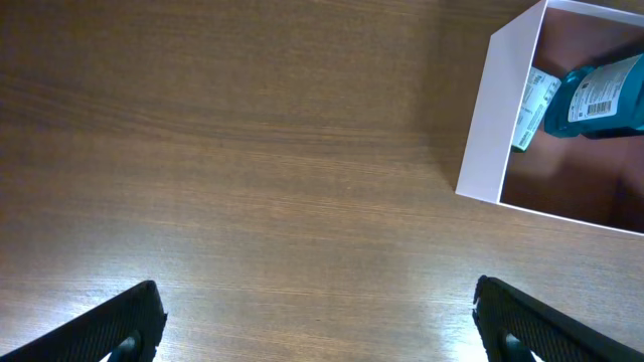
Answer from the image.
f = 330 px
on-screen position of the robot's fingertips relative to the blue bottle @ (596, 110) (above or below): Below.
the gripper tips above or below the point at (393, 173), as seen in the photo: Below.
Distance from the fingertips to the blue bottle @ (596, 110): 35 centimeters.
